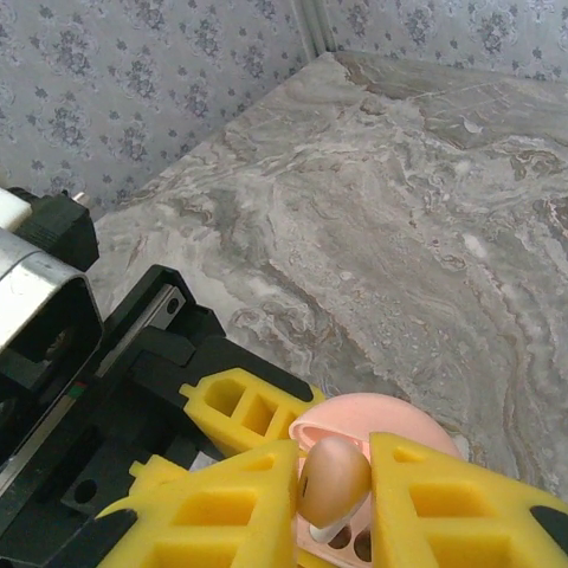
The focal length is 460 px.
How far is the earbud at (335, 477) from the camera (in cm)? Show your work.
True size: about 1.7 cm
Opposite edges: (305, 520), (357, 448)
Apparent size = sqrt((357 - 305)^2 + (520 - 448)^2) = 89 px
Distance = focal length * true size / apparent size = 460 * 1.7 / 89 = 8.8 cm
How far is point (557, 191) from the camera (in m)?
0.413
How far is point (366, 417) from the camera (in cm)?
11.6
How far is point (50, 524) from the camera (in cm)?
12.5
